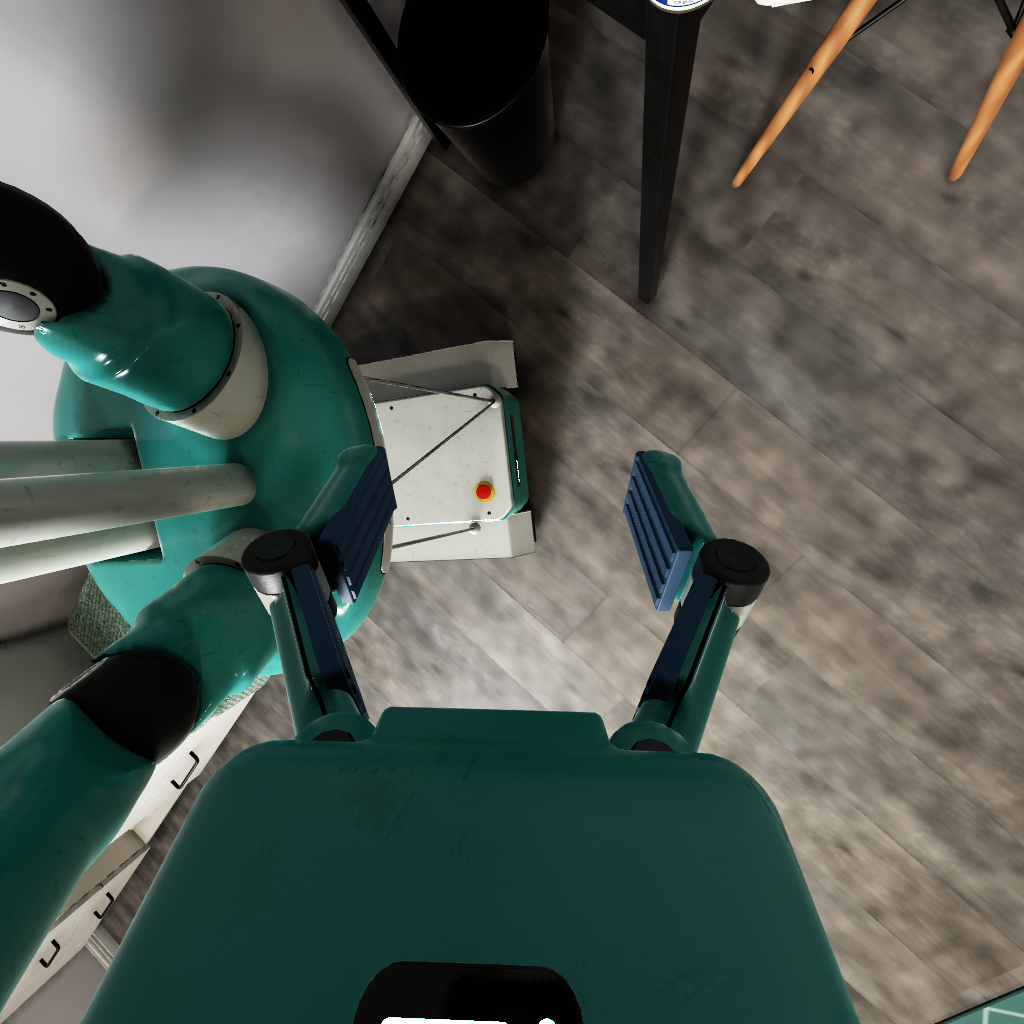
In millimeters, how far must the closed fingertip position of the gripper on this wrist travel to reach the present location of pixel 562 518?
1003

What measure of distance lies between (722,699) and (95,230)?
5.201 ft

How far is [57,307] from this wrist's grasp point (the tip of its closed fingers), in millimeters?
443

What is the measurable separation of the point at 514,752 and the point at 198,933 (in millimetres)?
34

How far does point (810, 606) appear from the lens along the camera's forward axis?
1004 mm

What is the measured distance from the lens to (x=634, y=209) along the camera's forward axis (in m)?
0.964

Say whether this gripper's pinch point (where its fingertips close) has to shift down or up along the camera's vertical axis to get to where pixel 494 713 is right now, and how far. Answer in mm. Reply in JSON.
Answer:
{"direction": "down", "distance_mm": 35}

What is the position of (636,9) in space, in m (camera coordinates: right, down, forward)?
(0.096, -0.386, 0.327)

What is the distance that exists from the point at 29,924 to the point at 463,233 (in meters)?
1.259

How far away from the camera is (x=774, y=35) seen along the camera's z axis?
0.848m

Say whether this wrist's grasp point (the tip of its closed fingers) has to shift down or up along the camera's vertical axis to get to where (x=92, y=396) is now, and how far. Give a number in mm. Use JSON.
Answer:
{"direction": "up", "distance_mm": 147}

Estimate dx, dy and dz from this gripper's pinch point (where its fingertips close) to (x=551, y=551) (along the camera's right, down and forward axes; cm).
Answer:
(10.8, 11.3, 101.7)

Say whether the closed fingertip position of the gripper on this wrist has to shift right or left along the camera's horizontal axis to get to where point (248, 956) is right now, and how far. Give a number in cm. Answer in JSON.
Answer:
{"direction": "left", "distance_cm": 2.3}

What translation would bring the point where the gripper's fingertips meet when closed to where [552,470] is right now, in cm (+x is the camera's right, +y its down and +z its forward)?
(10.7, -10.2, 97.9)

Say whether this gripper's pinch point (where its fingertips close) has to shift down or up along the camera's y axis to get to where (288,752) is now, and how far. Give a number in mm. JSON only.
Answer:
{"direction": "down", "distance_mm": 37}

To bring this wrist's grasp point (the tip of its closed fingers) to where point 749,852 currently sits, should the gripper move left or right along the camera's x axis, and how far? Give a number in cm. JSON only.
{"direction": "right", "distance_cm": 2.6}

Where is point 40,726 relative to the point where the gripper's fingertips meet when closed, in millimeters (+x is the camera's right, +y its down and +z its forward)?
(-345, 164, 177)

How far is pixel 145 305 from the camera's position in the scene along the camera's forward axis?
15.29 inches

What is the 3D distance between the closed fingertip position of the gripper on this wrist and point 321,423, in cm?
41.9

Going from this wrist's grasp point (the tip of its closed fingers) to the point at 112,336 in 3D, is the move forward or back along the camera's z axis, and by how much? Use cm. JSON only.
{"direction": "forward", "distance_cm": 23.5}
